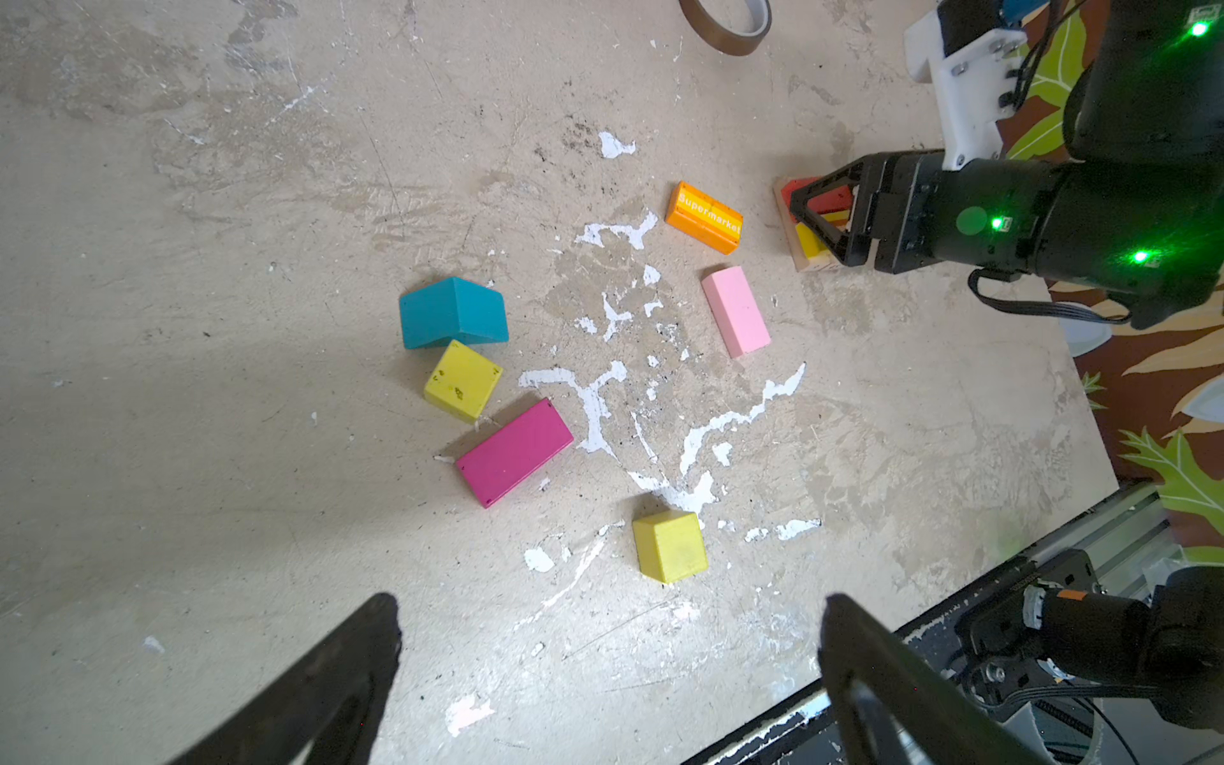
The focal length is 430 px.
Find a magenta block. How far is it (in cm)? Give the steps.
Location: (515, 450)
Opposite edges: (469, 486), (562, 419)
Size in pixels = √((562 − 469)² + (486 − 419)²) = 115 px
Actual size ≈ 6.0 cm
Depth = focal length × actual size / size in pixels = 430 × 6.0 / 115 = 22.4 cm
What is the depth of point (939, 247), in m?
0.267
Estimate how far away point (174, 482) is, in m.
0.194
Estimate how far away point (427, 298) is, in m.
0.236
